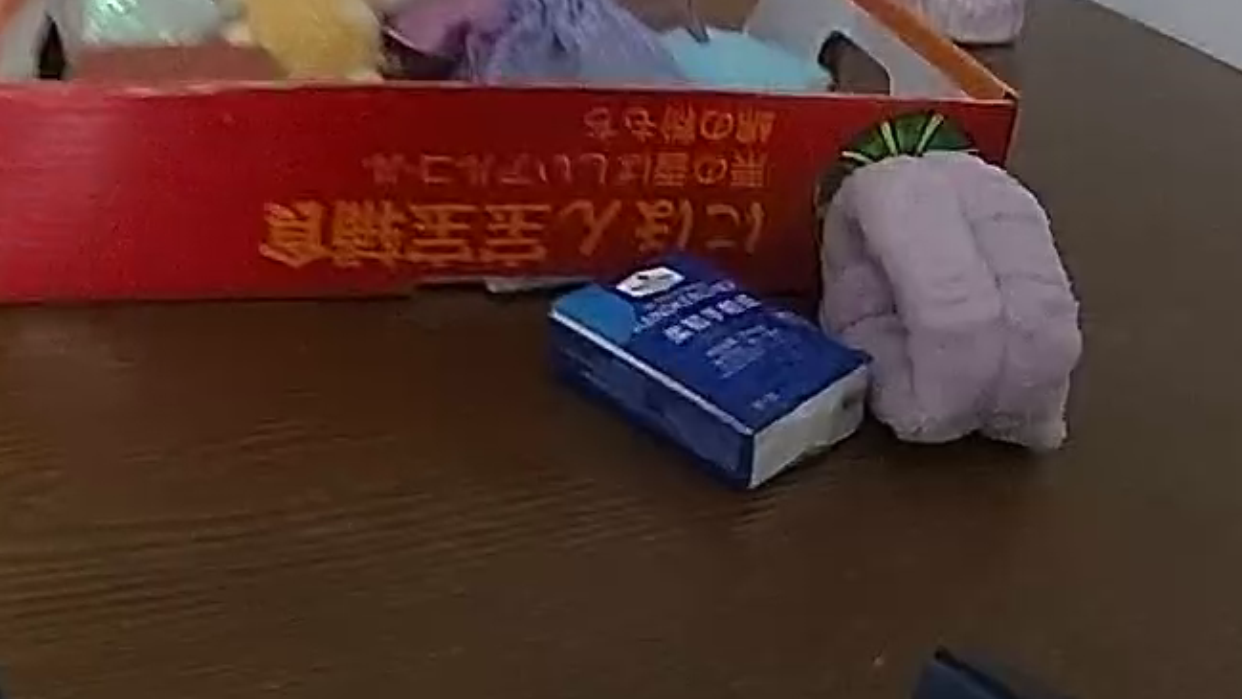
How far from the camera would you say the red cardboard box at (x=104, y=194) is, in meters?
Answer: About 0.404m.
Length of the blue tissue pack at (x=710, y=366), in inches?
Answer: About 3.2in.
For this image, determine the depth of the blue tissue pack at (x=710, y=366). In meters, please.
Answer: About 0.366m.
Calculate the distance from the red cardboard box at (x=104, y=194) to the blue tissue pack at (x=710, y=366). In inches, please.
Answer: About 7.0in.
